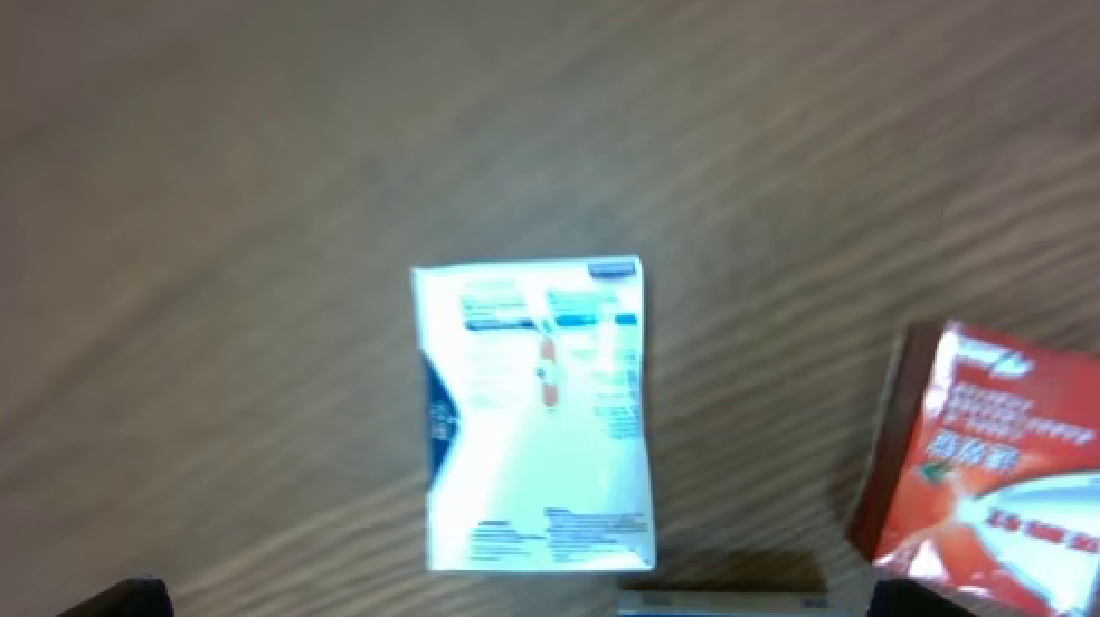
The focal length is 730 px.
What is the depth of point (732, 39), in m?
0.28
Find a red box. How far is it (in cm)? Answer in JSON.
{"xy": [1018, 421], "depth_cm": 23.9}
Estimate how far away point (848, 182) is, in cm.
27.5
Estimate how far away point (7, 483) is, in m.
0.33
